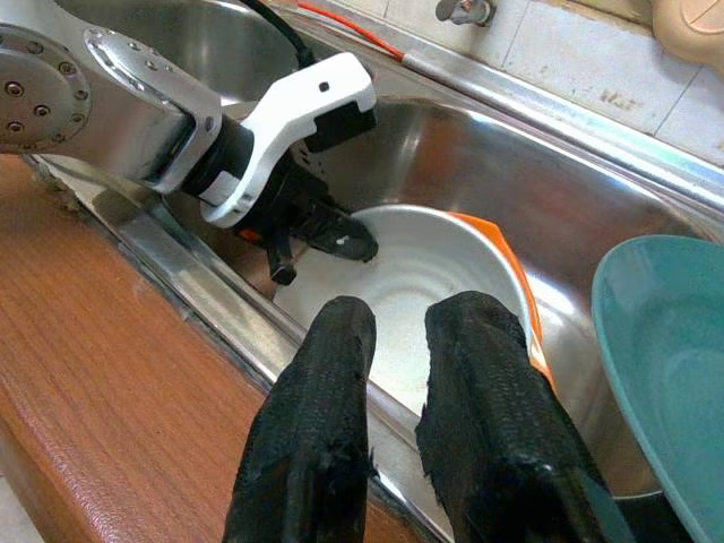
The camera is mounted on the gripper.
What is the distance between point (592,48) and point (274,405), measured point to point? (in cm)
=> 54.4
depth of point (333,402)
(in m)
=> 0.066
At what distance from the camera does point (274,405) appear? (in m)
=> 0.068
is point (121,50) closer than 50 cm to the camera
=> Yes.
